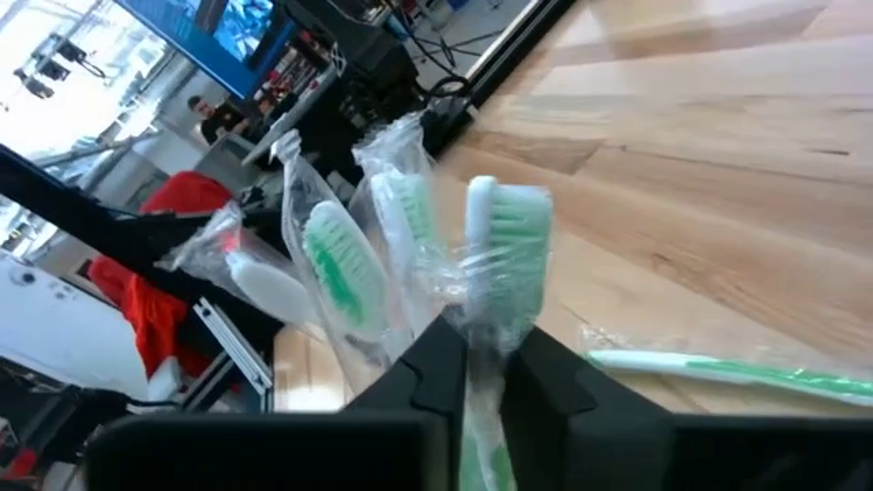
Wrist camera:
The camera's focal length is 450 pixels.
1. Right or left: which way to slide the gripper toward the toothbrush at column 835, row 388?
Right, that's it.
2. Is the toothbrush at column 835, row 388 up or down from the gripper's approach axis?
Go down.
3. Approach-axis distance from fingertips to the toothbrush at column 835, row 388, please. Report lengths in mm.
Something like 34 mm.
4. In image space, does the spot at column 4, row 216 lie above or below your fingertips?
In the image, the spot at column 4, row 216 is above the fingertips.
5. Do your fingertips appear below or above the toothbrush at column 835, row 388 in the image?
The fingertips appear above the toothbrush at column 835, row 388 in the image.
